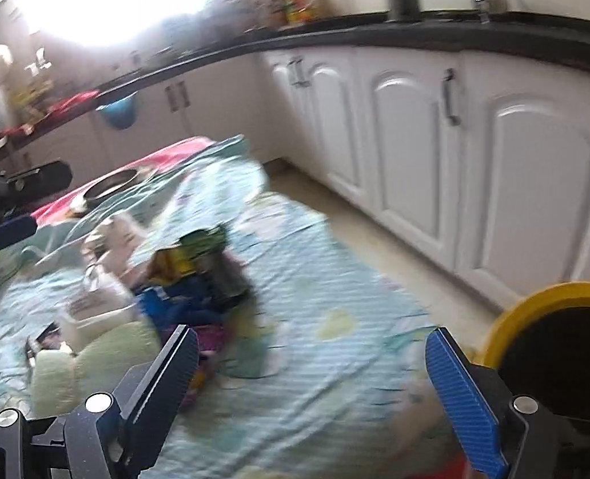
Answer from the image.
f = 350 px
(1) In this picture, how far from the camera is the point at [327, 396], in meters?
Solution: ~0.220 m
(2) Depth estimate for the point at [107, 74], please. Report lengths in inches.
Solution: ~68.3 in
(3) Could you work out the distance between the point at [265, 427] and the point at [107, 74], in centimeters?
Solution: ~220.2 cm
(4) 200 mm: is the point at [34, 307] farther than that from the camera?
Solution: yes
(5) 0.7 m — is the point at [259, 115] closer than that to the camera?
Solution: no
